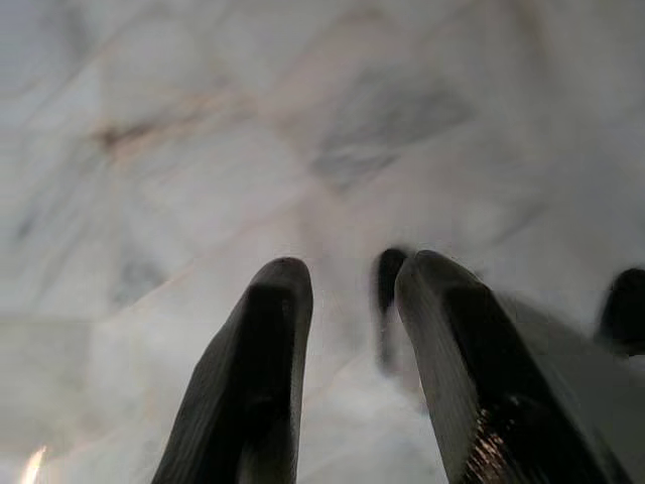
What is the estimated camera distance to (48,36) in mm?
782

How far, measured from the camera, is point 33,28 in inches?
30.99

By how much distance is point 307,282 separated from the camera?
0.319 feet

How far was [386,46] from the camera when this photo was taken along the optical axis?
72.7cm

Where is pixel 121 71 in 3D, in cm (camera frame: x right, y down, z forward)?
(-38.1, -31.7, 75.7)

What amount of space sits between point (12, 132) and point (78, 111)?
0.471 feet

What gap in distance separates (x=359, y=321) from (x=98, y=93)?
0.635 m

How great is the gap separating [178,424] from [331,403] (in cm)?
62.6

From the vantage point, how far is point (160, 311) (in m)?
0.682

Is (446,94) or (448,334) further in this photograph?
(446,94)

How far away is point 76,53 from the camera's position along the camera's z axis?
2.535ft

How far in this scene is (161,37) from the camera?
2.468 ft

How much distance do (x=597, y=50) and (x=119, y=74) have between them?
2.904 feet

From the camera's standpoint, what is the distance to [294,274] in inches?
3.29

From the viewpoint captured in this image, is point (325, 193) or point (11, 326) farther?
point (11, 326)

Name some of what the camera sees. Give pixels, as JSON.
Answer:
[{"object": "pale marble floor", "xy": [202, 121]}]

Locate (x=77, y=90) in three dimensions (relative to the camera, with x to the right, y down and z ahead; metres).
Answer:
(-0.470, -0.286, 0.768)

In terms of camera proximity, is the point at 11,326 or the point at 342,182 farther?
the point at 11,326
